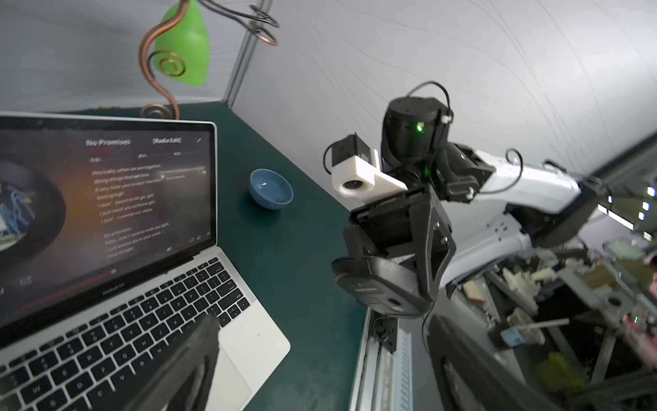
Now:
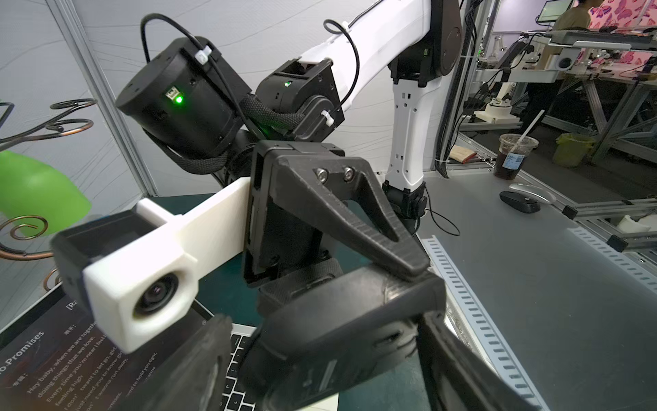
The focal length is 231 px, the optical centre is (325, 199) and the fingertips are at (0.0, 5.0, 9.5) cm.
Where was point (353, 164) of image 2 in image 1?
[449, 240]
